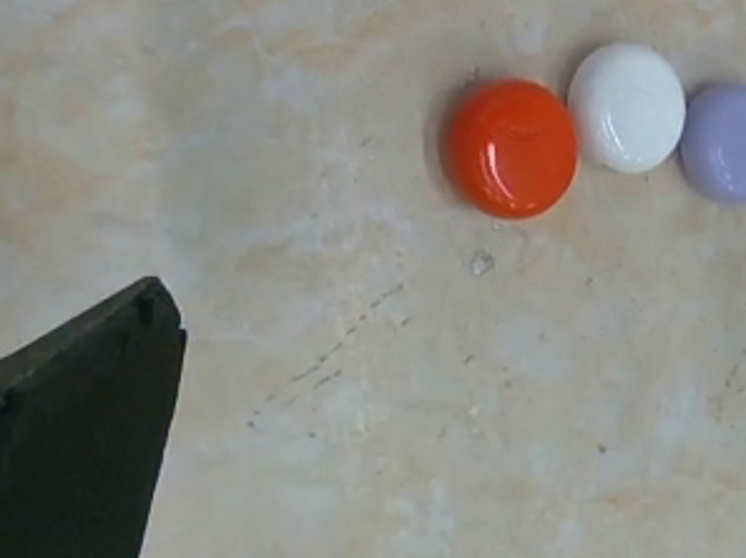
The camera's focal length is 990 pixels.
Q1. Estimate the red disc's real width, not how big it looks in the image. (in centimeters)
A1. Approximately 4.6 centimetres.

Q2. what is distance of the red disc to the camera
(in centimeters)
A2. 33.3 centimetres, roughly.

